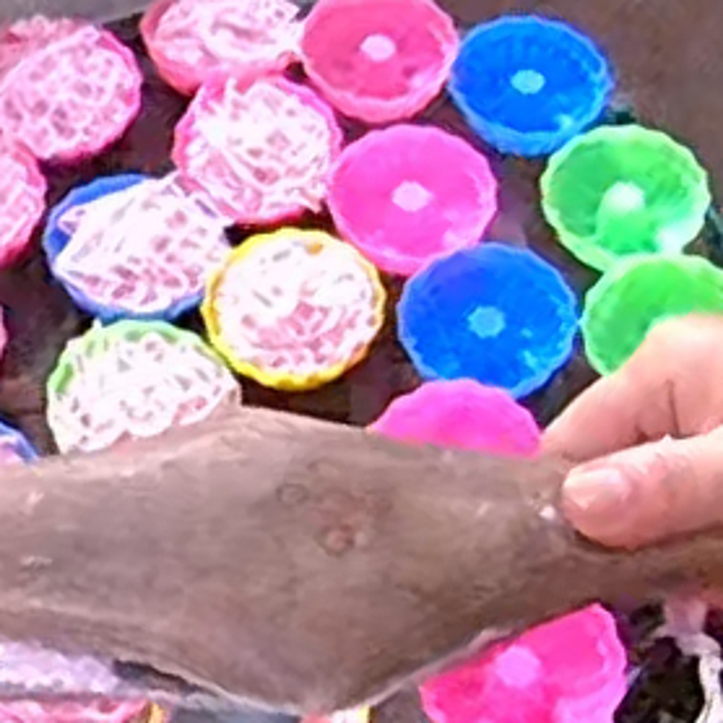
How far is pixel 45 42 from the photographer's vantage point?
0.565m

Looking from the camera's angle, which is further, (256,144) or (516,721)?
(256,144)

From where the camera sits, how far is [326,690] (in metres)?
0.305

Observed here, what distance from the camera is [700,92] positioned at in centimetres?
112.5

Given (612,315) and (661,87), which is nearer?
(612,315)

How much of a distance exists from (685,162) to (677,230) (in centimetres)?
2.6

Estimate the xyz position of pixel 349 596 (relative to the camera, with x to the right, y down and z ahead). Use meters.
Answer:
(-0.002, 0.049, 0.307)

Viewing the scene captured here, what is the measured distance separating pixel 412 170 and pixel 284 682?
0.293 m

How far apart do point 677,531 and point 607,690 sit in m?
0.124

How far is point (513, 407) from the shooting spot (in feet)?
1.588

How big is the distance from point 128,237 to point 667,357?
230 millimetres

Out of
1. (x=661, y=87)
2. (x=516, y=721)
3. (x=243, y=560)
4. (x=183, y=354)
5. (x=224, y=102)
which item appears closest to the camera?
(x=243, y=560)

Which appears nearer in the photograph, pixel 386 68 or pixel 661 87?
pixel 386 68

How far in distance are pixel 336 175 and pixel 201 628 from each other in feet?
0.920

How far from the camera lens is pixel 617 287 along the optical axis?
1.704ft

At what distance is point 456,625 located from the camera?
31.6cm

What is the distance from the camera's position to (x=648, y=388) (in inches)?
14.26

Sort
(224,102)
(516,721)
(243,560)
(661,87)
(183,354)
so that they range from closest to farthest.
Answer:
1. (243,560)
2. (516,721)
3. (183,354)
4. (224,102)
5. (661,87)

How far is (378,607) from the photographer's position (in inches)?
12.15

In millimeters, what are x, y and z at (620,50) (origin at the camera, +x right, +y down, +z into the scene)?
(210, -253, 1152)

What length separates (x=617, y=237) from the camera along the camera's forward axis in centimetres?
55.8

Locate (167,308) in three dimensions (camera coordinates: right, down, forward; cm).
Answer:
(-6.7, -1.9, 51.5)

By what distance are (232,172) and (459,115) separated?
97 millimetres
